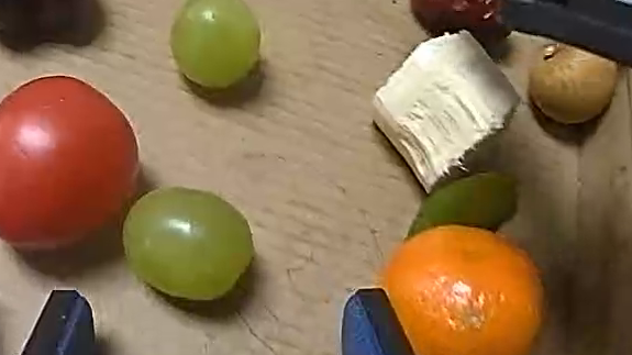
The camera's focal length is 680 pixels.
teleop here, will the green grape at (185, 242) fit between the pads at 1 cm open? Return JSON.
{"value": false}

What's the depth of the green grape at (185, 242) in this frame? In centimetres, please. Return JSON.
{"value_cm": 12.7}

